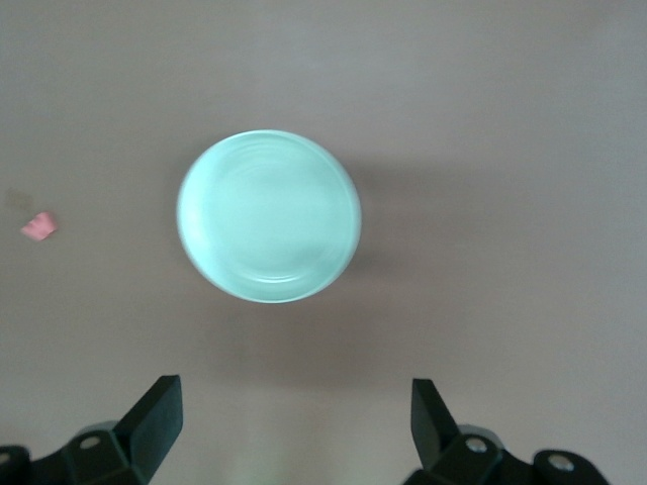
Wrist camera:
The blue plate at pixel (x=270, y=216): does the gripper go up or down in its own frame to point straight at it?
Up.
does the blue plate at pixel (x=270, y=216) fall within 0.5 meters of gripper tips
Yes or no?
Yes.
